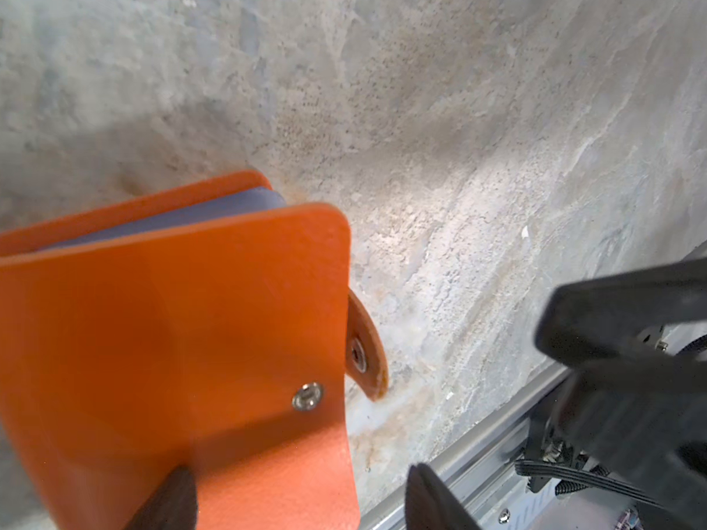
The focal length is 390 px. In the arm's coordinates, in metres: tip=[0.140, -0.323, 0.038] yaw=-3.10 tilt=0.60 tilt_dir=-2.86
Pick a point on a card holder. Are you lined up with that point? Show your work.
Card holder: pixel (154, 342)
Where the gripper would land, going straight down: (273, 458)
Error right in the picture ~ -0.024 m
Error up in the picture ~ 0.037 m
Picture right, in the arm's axes = (cos(yaw), sin(yaw)) = (cos(-3.10), sin(-3.10)) = (-0.999, -0.042)
Picture up, in the arm's axes = (-sin(yaw), cos(yaw)) = (0.042, -0.999)
Move = error right * picture right + error up * picture up = -0.024 * (-0.999, -0.042) + 0.037 * (0.042, -0.999) = (0.026, -0.036) m
Goal = tip + move = (0.140, -0.323) + (0.026, -0.036) = (0.166, -0.359) m
Distance to move = sqrt(0.026**2 + (-0.036)**2) = 0.044 m
Lined up (within 0.02 m)? 0.044 >= 0.02, so no
